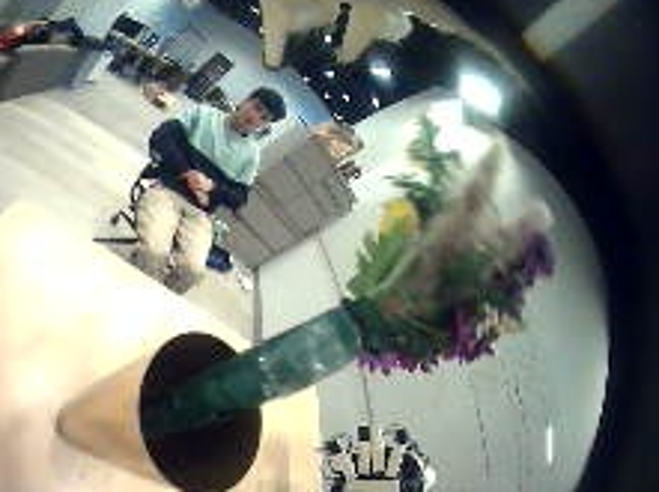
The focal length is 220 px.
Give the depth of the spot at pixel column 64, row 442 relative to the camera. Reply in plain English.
Approximately 0.054 m.

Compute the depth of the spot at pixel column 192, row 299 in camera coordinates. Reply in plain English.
About 1.347 m.

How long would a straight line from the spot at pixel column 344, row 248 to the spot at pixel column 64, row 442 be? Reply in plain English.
That's roughly 2.160 m.

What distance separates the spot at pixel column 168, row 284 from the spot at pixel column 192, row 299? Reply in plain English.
Roughly 0.680 m.

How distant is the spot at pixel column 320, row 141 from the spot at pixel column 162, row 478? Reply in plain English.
About 2.181 m, straight-line.

